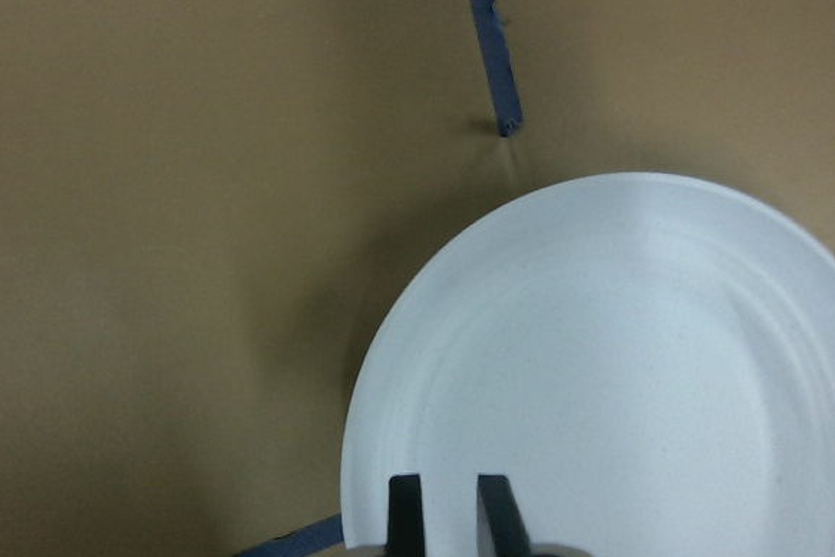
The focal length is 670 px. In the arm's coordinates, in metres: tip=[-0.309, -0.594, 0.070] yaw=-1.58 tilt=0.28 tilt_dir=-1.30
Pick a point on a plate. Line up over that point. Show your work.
Plate: pixel (627, 345)
Going straight down, the gripper lands at: (388, 449)
Error right in the picture ≈ 0.091 m
Error up in the picture ≈ 0.029 m
Picture right, in the arm's axes = (cos(yaw), sin(yaw)) = (cos(-1.58), sin(-1.58)) = (-0.009, -1.000)
Picture up, in the arm's axes = (-sin(yaw), cos(yaw)) = (1.000, -0.009)
Move = error right · picture right + error up · picture up = 0.091 · (-0.009, -1.000) + 0.029 · (1.000, -0.009) = (0.028, -0.091) m
Target = tip + move = (-0.309, -0.594) + (0.028, -0.091) = (-0.281, -0.685) m
Distance to move = √(0.028² + (-0.091)²) = 0.095 m
Lined up before the move (within 0.02 m)? 0.095 ≥ 0.02, so no
